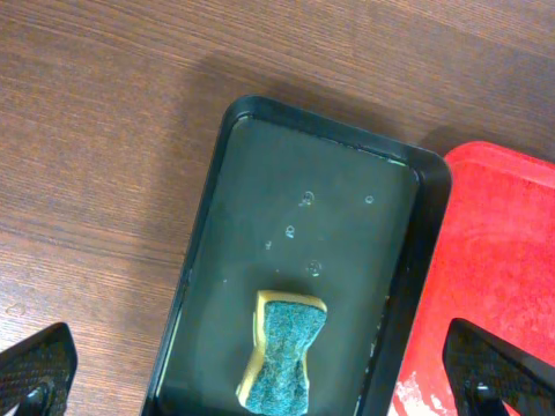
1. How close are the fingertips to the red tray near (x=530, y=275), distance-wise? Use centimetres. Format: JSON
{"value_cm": 36.5}
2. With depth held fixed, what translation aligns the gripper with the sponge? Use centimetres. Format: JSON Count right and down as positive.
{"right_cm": 0.9, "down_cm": 18.6}
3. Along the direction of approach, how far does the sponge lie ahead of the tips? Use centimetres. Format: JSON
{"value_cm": 13.2}
